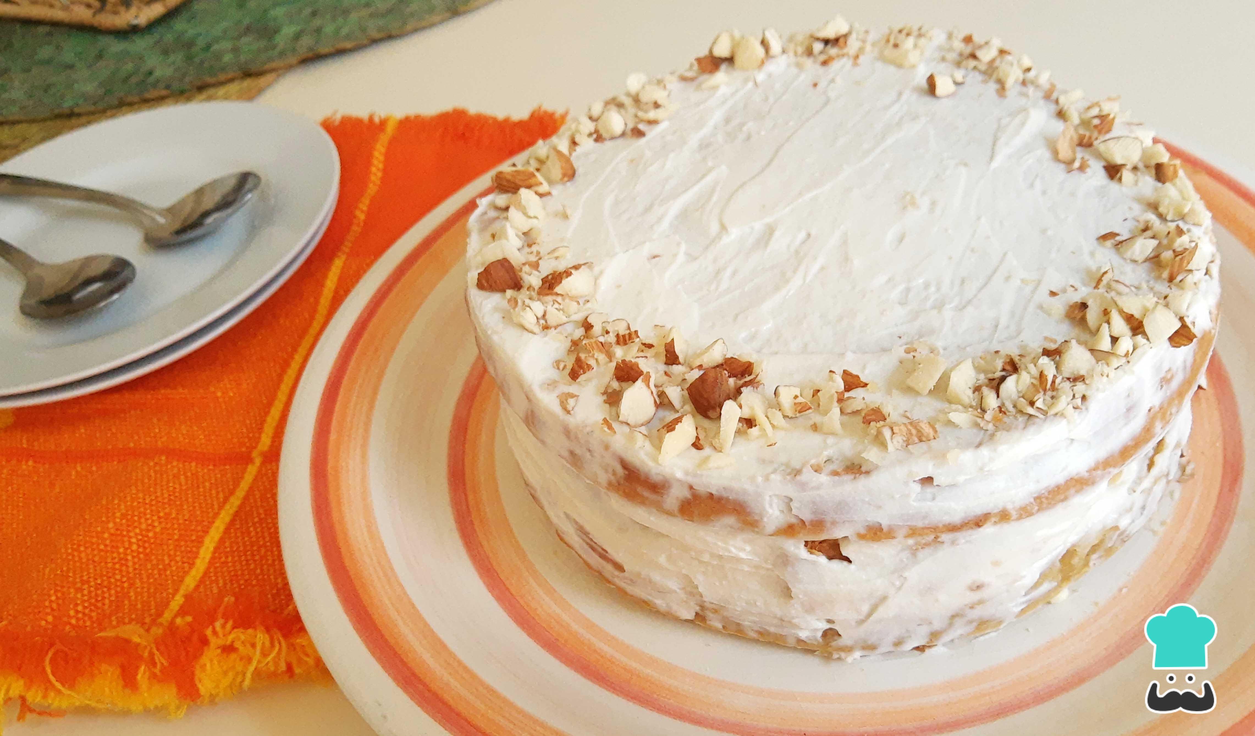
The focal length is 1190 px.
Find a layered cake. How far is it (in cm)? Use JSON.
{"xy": [843, 331], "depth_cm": 27.4}
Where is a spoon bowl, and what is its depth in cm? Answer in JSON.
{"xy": [74, 286], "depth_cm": 40.0}
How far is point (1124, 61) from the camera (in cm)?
48.1
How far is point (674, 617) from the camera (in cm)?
29.8
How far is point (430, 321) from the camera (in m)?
0.385
